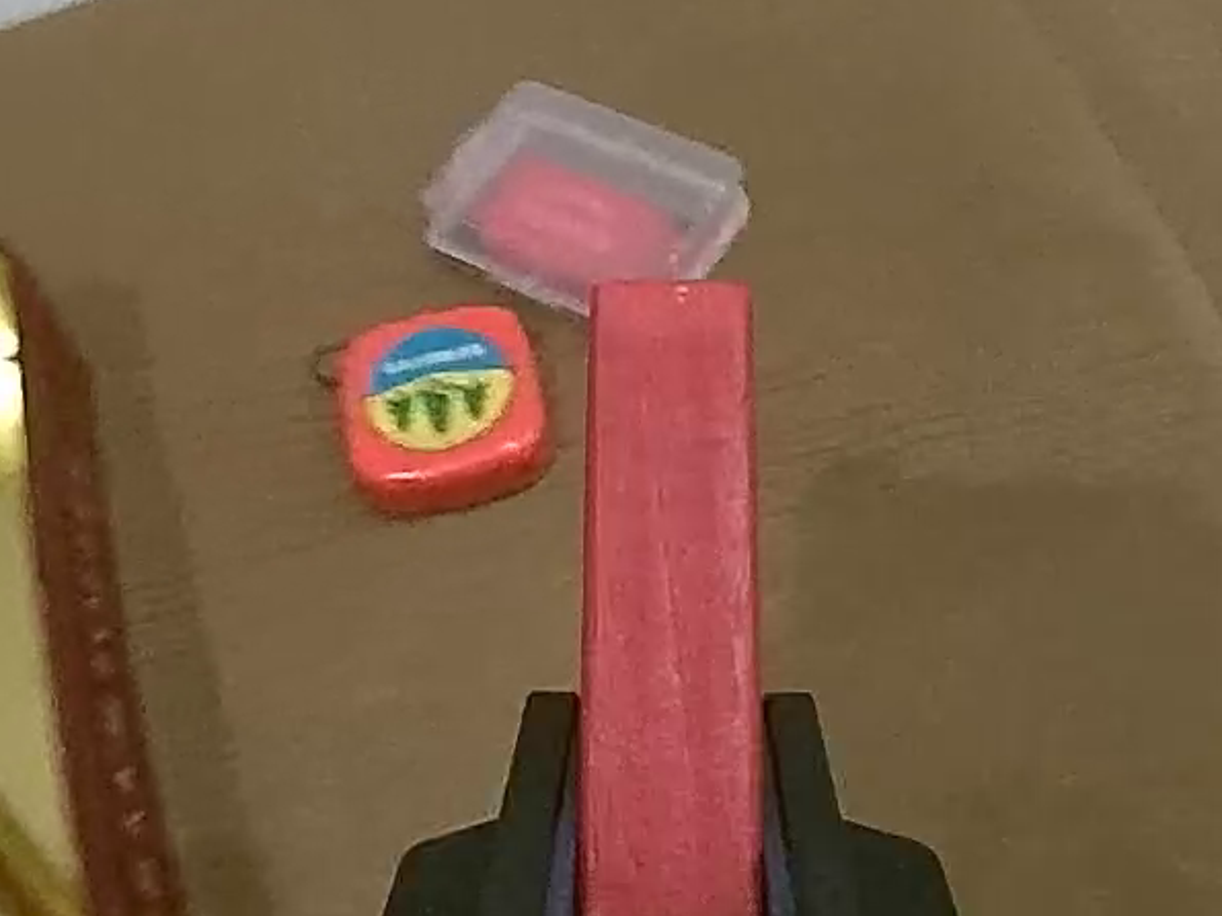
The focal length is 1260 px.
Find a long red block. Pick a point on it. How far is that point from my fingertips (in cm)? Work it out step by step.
Where the fingertips would meet: at (666, 717), depth ≈ 13.1 cm
Long red block: at (668, 598), depth ≈ 11.0 cm
Ahead = object depth - fingertip depth = 11.0 - 13.1 = -2.1 cm
Right of the fingertips ≈ 0.0 cm
Down from the fingertips ≈ -1.6 cm
Straight-line distance = √(ahead² + right² + down²) = √((-2.1)² + 0.0² + (-1.6)²) = 2.6 cm
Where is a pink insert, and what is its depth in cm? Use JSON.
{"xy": [586, 202], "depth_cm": 31.9}
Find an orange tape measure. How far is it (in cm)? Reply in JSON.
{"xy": [448, 413], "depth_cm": 28.3}
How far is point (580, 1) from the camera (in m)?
0.411
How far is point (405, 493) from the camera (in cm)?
28.0
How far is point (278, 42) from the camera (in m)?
0.406
